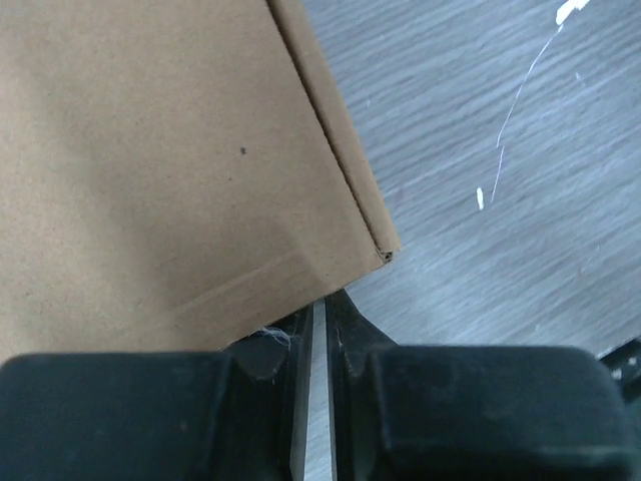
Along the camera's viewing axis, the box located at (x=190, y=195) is 10.8 cm out.
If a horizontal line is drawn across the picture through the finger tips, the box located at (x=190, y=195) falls above it.
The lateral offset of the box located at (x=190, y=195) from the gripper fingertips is 3.4 cm to the left.
